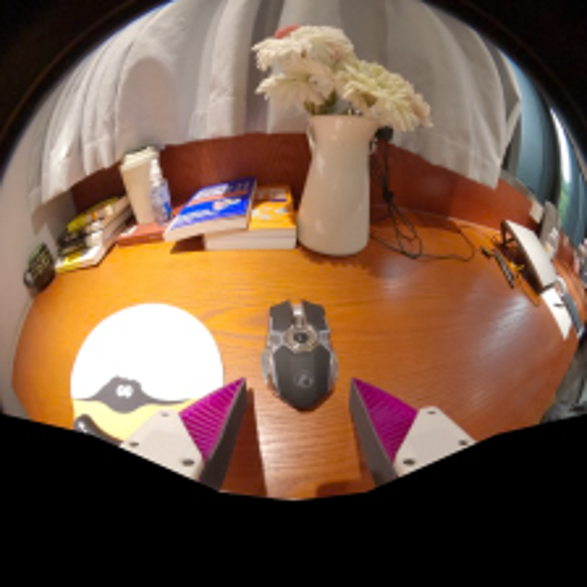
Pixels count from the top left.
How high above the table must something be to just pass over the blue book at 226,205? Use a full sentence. The top of the blue book at 226,205 is 0.064 m above the table.
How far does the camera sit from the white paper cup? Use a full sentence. The photo places the white paper cup at a depth of 0.306 m.
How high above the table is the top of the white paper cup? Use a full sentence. Measured up from the table, the highest point of the white paper cup is at 0.179 m.
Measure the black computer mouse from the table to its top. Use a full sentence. As it sits, the black computer mouse is 0.038 m tall.
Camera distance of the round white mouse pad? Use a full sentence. Seen from the camera, the round white mouse pad lies at a depth of 0.214 m.
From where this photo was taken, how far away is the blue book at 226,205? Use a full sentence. The estimated depth of the blue book at 226,205 from the camera is 0.363 m.
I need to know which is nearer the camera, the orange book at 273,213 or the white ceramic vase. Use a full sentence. Of the white ceramic vase and the orange book at 273,213, the one nearer the lens is the white ceramic vase.
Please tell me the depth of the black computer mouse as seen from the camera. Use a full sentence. Seen from the camera, the black computer mouse lies at a depth of 0.189 m.
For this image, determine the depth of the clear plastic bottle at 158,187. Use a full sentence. The camera is separated from the clear plastic bottle at 158,187 by 0.337 m.
